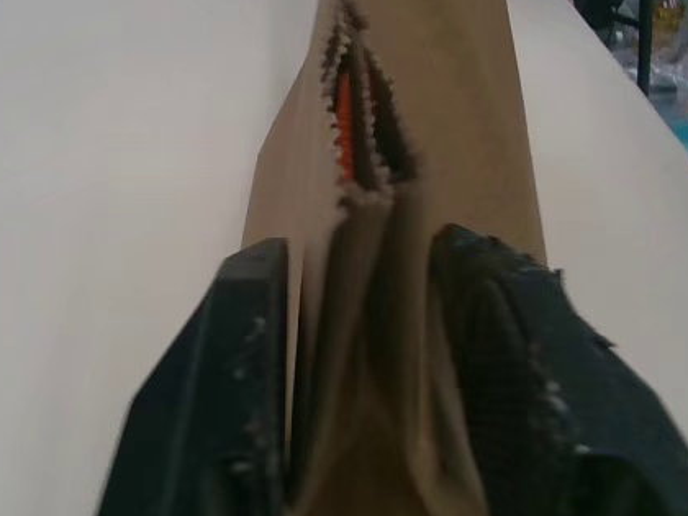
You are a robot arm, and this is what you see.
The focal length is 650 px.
What's the depth of the spot at pixel 249,318 in this frame? Answer: Close to 2.8 inches.
Say the depth of the spot at pixel 487,485. Answer: Around 3.1 inches.
I want to know how far the spot at pixel 430,13 is from the camera. Answer: 4.0 inches, roughly.
